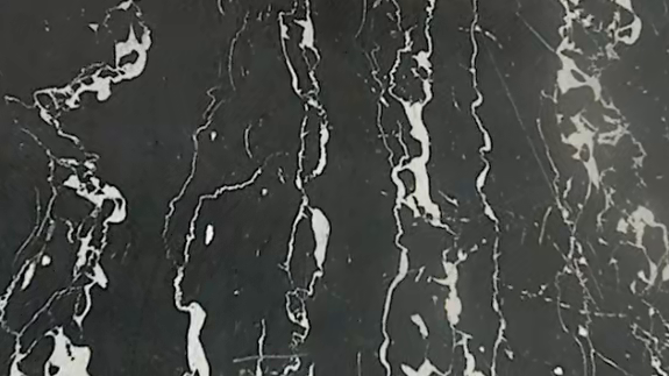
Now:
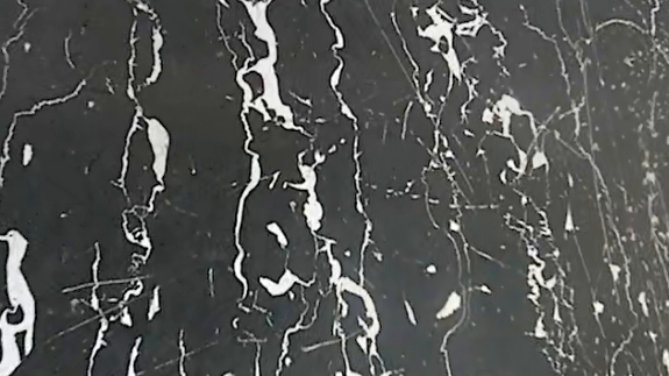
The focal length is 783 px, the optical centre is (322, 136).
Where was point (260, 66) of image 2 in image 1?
[413, 165]
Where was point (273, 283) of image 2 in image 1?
[413, 371]
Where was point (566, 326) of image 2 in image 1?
out of view
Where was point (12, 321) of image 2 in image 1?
out of view
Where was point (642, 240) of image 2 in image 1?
out of view
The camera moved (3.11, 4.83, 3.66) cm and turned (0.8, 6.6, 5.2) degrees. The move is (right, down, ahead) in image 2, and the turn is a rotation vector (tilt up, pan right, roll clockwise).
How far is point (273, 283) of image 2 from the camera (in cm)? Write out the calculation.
Same point in image 1: (413, 371)
Lens distortion: small, but non-square pixels can throw off triangulation
Estimated depth ≈ 33.7 cm
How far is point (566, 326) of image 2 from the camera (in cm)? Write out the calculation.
Same point in image 1: out of view, so can't triangulate
Estimated depth ≈ 37.3 cm
